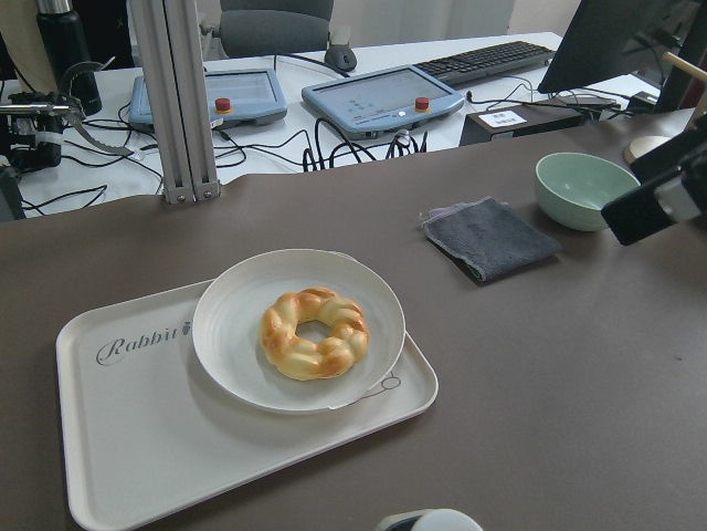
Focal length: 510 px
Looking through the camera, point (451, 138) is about 40.7 inches away.
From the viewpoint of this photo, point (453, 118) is 42.9 inches away.
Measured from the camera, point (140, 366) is 18.3 inches away.
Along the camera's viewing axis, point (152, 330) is 19.5 inches out.
